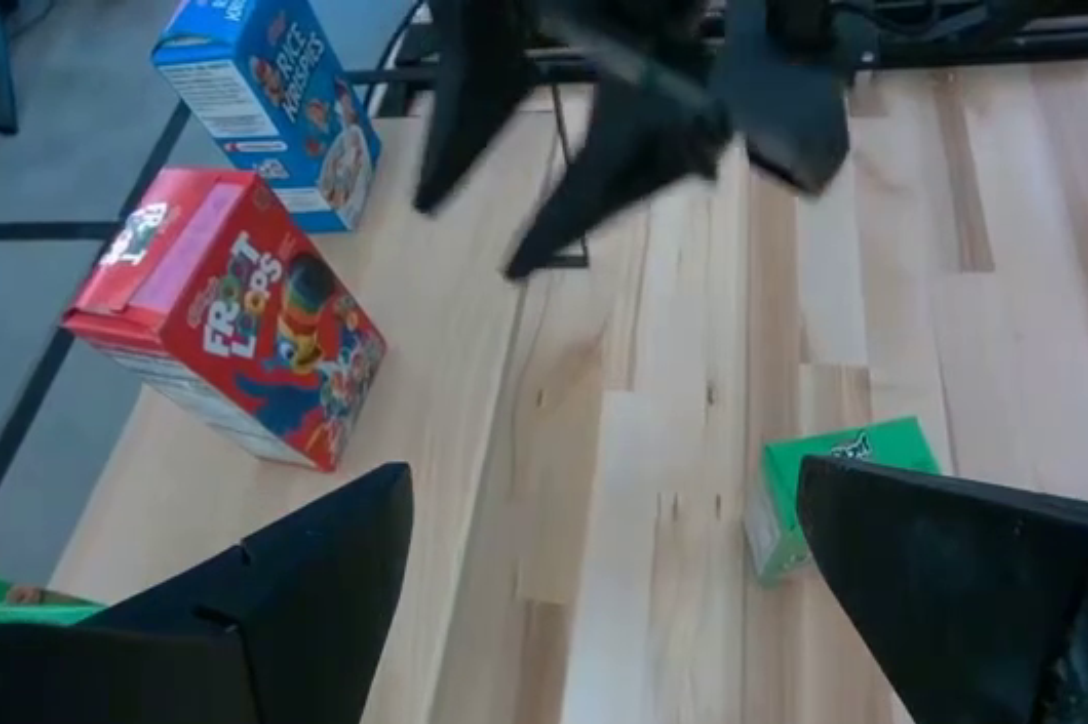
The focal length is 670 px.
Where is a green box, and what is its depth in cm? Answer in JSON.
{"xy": [889, 444], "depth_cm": 29.5}
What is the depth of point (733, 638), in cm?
38.0
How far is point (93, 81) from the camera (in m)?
2.60
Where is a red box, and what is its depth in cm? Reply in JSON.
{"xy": [214, 306], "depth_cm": 23.1}
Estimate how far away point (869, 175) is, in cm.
52.4
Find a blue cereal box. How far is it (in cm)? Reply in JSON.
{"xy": [245, 60], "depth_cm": 28.8}
